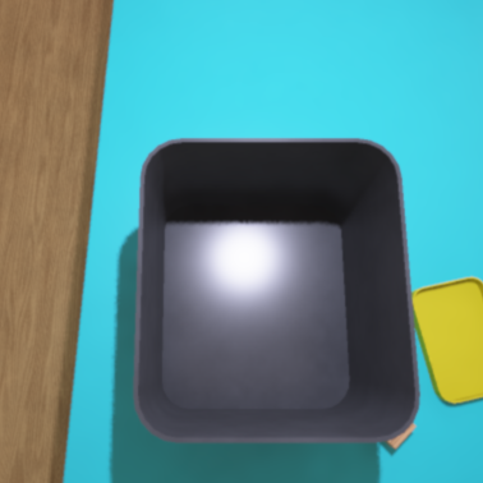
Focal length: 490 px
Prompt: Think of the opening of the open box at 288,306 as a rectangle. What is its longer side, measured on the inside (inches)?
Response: about 10.3 in

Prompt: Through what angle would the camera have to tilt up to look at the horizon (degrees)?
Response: about 77 deg

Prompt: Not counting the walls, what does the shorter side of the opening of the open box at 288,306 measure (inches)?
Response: about 9.2 in

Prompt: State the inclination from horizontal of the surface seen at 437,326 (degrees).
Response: about 0 deg

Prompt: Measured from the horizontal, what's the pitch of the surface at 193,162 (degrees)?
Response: about 90 deg

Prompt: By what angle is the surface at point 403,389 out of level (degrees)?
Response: about 90 deg

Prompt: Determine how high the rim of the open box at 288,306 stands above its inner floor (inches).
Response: about 7.9 in

